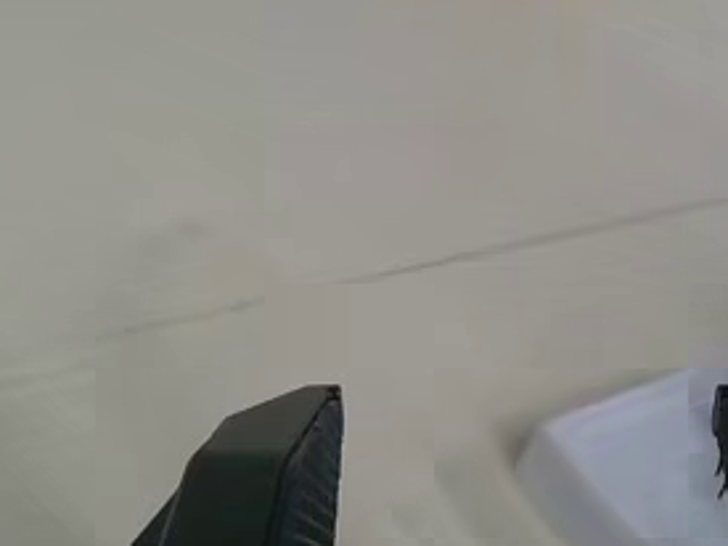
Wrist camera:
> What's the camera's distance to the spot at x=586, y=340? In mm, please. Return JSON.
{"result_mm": 314}
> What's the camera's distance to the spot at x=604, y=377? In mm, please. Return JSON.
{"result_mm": 301}
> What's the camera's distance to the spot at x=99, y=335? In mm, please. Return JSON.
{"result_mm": 273}
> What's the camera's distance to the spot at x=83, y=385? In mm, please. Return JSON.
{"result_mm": 260}
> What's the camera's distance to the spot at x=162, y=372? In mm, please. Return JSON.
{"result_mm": 268}
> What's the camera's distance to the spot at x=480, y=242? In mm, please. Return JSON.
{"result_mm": 340}
